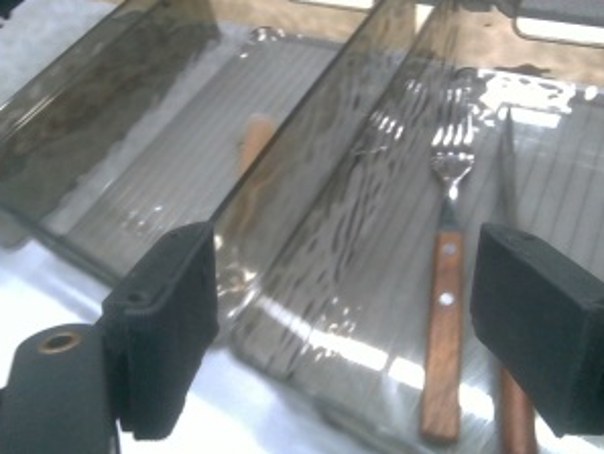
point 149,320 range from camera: 6.5 cm.
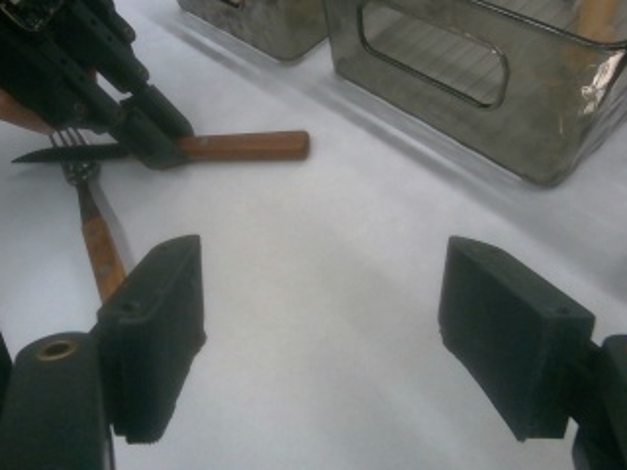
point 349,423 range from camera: 16.5 cm.
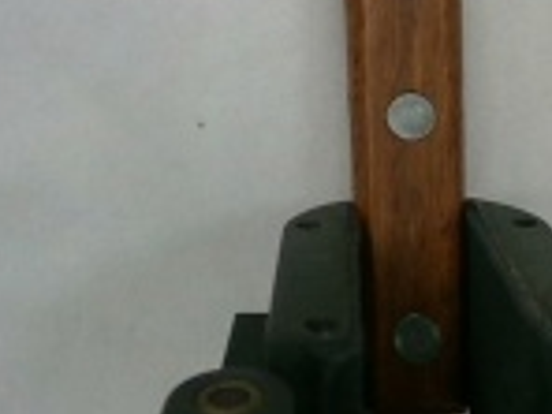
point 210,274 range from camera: 11.1 cm.
